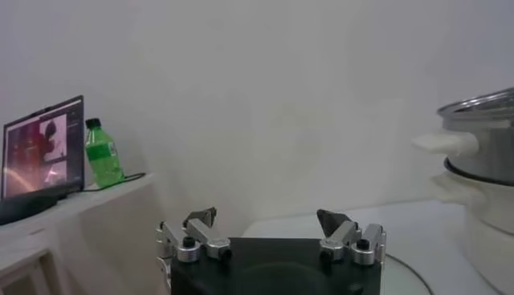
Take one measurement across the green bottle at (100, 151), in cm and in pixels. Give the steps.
True span ≈ 6.4 cm
Edges: (88, 156), (115, 147)
Span in pixels = √((115 − 88)² + (156 − 147)²) = 28 px
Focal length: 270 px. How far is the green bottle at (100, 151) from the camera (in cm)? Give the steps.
Distance = focal length × true span ÷ span in pixels = 270 × 6.4 ÷ 28 = 61.7 cm
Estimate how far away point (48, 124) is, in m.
0.763
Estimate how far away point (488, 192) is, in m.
0.273
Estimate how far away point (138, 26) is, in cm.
77.5
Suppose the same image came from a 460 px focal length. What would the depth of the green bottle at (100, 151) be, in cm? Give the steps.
Distance = focal length × true span ÷ span in pixels = 460 × 6.4 ÷ 28 = 105.1 cm
